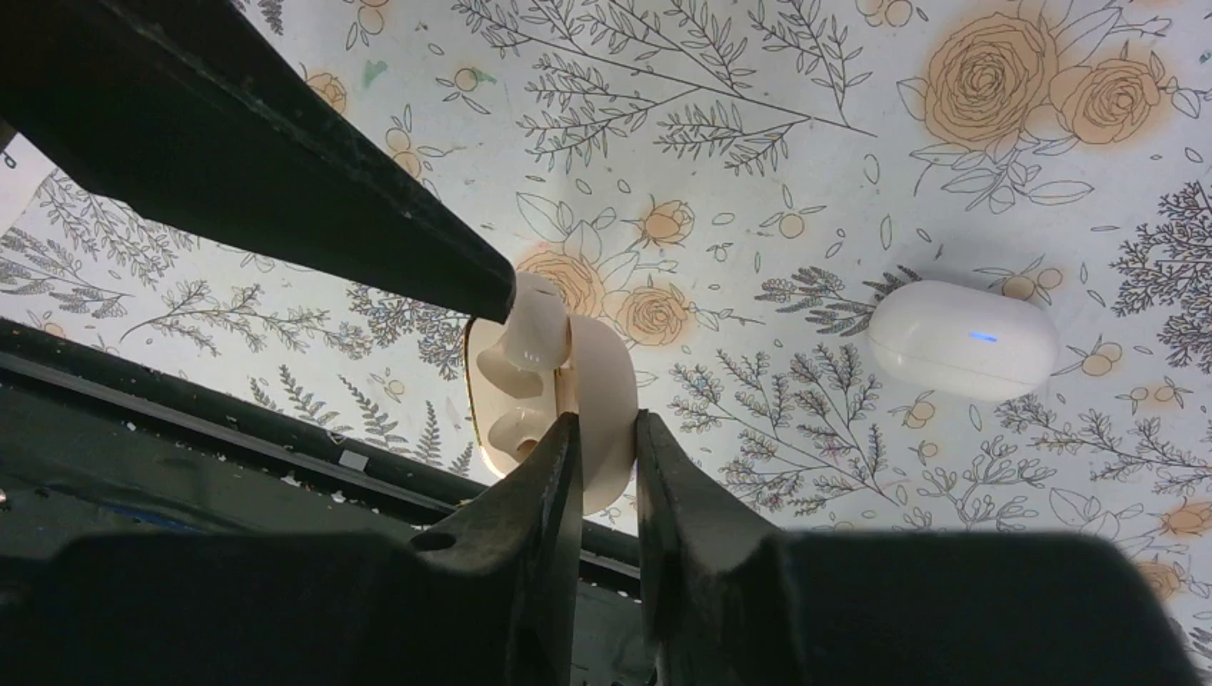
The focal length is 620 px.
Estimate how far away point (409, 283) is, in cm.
9.5
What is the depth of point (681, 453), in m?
0.114
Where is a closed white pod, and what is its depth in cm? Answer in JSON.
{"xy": [965, 339], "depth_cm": 22.0}
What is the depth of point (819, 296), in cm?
24.4
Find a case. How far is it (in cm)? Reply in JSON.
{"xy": [598, 375], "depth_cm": 13.2}
